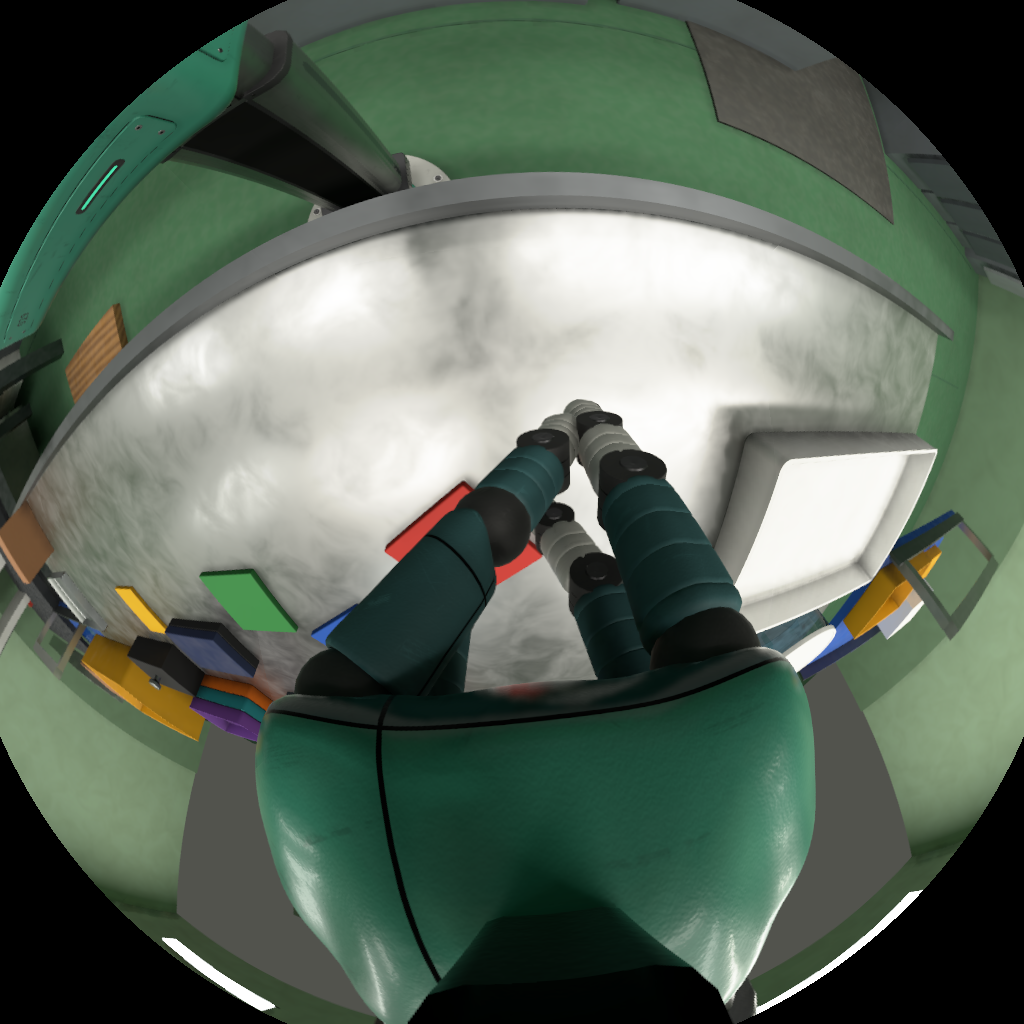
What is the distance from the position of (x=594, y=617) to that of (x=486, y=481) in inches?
1.89

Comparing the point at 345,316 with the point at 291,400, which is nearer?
the point at 345,316

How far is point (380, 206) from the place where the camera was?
11.5 centimetres

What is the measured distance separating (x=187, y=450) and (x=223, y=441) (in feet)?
0.186

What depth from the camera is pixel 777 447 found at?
8.34 inches

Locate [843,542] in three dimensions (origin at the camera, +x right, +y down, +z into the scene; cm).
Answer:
(52.1, 4.8, 34.5)

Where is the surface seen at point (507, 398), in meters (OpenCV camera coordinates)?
(-0.003, -0.076, 0.218)

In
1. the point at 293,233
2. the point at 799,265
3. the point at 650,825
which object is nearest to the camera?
the point at 650,825

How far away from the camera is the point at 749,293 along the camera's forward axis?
17.0cm

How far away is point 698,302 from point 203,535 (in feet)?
1.689

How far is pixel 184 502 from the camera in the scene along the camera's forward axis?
239 mm

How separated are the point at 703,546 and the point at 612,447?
0.042 metres

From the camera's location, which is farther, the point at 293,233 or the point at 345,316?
the point at 345,316

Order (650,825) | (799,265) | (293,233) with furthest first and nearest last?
(799,265) > (293,233) > (650,825)

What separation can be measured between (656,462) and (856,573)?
2.158ft

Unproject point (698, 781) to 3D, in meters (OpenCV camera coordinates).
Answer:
(0.018, 0.026, 0.021)

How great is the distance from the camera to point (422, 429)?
0.227 metres

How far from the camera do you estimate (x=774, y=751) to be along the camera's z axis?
0.072ft

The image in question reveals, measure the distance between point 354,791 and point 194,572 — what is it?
491mm

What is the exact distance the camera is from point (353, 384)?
202 millimetres

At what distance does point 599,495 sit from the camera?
8.6 cm

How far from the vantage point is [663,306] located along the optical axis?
182 millimetres

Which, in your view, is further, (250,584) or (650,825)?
(250,584)
